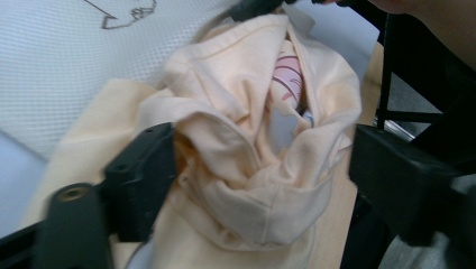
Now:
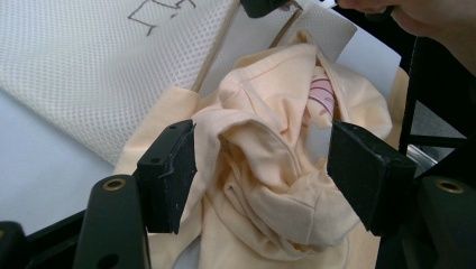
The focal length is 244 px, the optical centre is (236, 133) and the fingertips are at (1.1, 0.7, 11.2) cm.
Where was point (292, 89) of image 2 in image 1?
[254, 69]
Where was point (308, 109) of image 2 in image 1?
[271, 92]
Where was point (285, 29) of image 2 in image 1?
out of view
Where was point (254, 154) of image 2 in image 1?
[206, 146]
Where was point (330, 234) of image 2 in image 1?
[287, 233]
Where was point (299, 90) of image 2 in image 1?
[262, 70]
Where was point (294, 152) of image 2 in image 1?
[253, 143]
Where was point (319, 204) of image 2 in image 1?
[276, 203]
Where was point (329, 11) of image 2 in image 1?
out of view
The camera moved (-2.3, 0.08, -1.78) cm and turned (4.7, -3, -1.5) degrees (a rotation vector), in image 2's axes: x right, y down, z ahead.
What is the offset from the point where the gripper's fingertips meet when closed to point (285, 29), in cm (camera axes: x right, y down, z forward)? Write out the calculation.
In image 1: out of view, so can't triangulate
Depth by eye ≈ 28.2 cm
Right of the camera ≈ 5.7 cm
Down from the camera ≈ -12.2 cm
From the fingertips = (right, down, depth) - fingertips = (5.7, -12.2, 28.2) - (1.1, 0.7, 11.2) = (4.6, -12.9, 17.0) cm
Between the fingers? no
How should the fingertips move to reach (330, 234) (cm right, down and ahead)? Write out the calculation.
In image 1: (287, 233)
Lens distortion: small
Without the rotation = (287, 233) rotated by (-4.7, 3, 1.5) degrees = (300, 260)
Shift in x = 300 - 330 = -30 px
Pixels from centre = 300 - 236 = 64 px
Depth = (focal length · move right - pixels from centre · move ahead) / shift = (244 · (-2.3) - 64 · (-1.78)) / (-30) = (-561.2 - (-113.92)) / (-30) = -447.28 / (-30) = 14.9 cm
Right of the camera = (x - centre x) · depth / focal length = (330 - 236) · 14.9 / 244 = 5.7 cm
Down from the camera = (y - centre y) · depth / focal length = (234 - 133) · 14.9 / 244 = 6.2 cm
From the fingertips = (right, down, depth) - fingertips = (5.7, 6.2, 14.9) - (1.1, 0.7, 11.2) = (4.6, 5.5, 3.7) cm
Between the fingers? no
